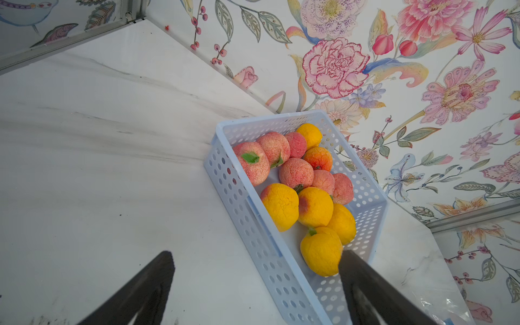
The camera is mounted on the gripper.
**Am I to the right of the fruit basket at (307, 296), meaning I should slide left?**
No

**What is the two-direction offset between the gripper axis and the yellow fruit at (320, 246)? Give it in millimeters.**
89 mm right and 131 mm down

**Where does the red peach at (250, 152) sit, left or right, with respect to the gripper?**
Left

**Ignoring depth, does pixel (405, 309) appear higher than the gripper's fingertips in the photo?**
No

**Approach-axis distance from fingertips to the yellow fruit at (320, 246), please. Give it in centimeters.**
11.4 cm

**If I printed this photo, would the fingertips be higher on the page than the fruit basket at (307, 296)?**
Yes

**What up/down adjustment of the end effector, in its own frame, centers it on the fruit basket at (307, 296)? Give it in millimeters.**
101 mm down

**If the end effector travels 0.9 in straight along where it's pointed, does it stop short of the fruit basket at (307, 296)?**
Yes

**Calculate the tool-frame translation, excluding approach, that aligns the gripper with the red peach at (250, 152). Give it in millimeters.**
10 mm left and 20 mm down

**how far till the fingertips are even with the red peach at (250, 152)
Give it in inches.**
6.6 in

